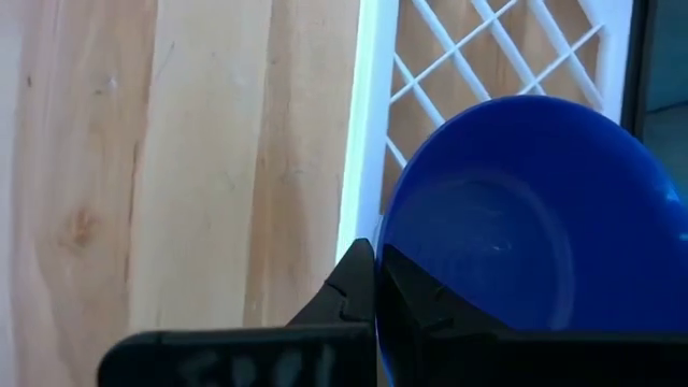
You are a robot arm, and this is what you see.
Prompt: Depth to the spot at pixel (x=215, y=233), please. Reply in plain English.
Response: Estimated at 14.4 cm.

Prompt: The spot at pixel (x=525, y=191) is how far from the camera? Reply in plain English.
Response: Roughly 14.2 cm from the viewpoint.

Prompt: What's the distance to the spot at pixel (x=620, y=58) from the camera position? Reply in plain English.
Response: I'd estimate 17.2 cm.

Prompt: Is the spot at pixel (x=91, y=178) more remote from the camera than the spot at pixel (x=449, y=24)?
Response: Nope.

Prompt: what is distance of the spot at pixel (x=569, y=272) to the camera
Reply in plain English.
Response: 14.1 cm from the camera.

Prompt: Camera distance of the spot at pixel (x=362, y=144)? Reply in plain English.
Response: Looks like 15.1 cm.

